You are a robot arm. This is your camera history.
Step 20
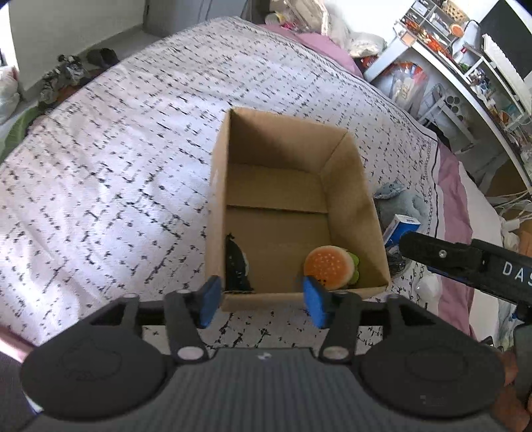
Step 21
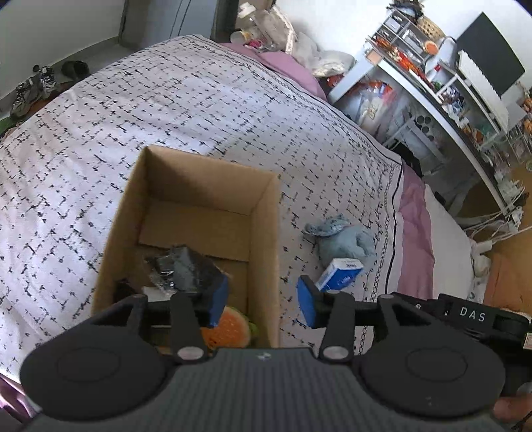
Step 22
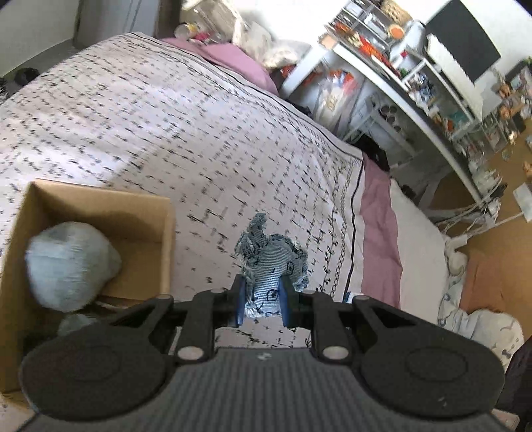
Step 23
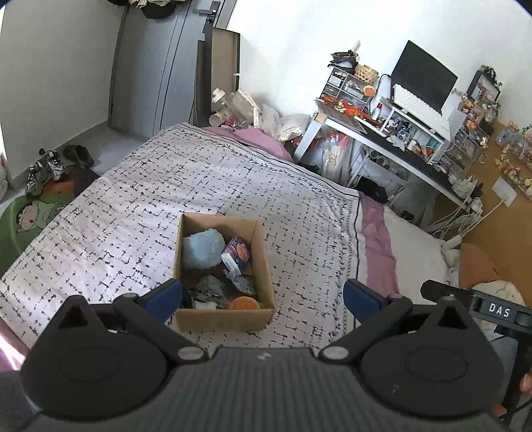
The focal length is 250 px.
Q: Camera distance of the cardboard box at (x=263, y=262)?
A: 44.0 centimeters.
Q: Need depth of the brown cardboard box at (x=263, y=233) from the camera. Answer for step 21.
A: 28.5 centimeters.
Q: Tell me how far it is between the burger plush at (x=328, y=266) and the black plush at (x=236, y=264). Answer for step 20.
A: 9.8 centimeters.
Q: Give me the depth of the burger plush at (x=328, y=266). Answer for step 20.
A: 25.4 centimeters.
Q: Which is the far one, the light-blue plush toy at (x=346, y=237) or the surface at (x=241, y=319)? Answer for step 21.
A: The light-blue plush toy at (x=346, y=237).
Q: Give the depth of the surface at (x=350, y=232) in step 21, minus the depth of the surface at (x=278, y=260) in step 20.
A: 5.7 centimeters.
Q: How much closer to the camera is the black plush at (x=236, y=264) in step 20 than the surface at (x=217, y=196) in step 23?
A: 44.2 centimeters.
